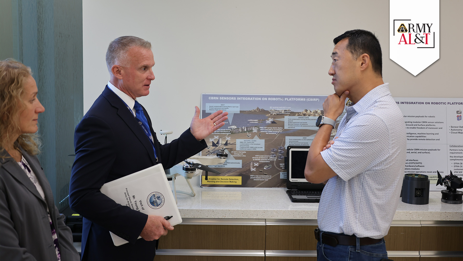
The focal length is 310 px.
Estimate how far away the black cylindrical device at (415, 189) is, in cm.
211.5
